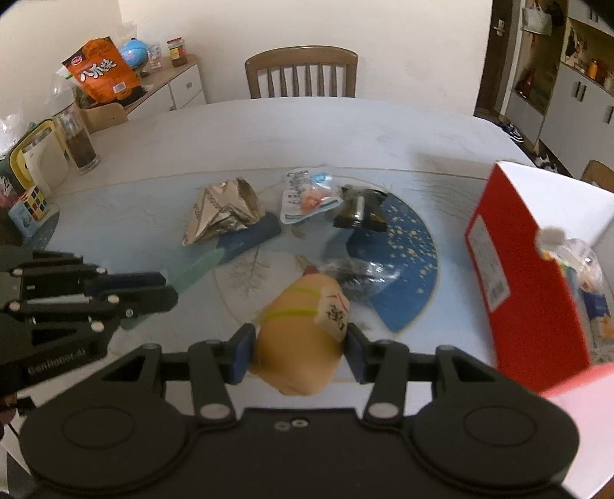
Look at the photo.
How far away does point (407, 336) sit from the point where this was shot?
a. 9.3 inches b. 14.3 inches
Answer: a
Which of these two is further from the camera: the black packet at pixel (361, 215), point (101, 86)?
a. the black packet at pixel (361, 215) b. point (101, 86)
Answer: b
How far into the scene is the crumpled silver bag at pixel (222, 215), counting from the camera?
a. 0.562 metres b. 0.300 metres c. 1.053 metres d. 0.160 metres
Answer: b
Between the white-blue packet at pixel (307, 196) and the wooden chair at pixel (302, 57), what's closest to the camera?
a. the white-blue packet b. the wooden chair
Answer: a
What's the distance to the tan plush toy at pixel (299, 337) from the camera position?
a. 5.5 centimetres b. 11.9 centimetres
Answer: b
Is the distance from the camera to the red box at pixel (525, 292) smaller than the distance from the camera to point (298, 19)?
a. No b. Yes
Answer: b
